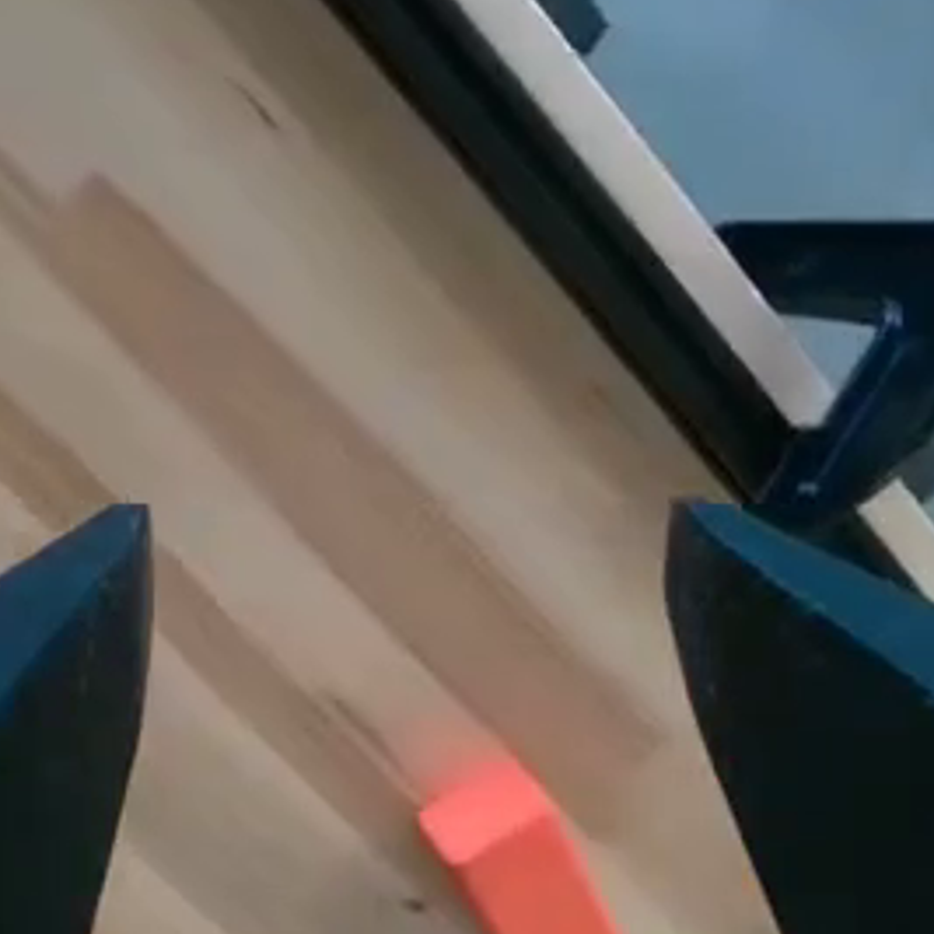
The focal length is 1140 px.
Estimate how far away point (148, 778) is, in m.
0.30
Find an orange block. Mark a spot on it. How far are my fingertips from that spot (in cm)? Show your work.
Where the fingertips would meet: at (423, 545), depth ~ 10.9 cm
Orange block: at (491, 823), depth ~ 29.5 cm
Ahead = object depth - fingertip depth = 29.5 - 10.9 = 18.6 cm
Right of the fingertips ~ 3.6 cm
Down from the fingertips ~ 10.4 cm
Straight-line distance = sqrt(ahead**2 + right**2 + down**2) = sqrt(18.6**2 + 3.6**2 + 10.4**2) = 21.6 cm
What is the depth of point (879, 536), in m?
0.32
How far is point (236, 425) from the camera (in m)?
0.29
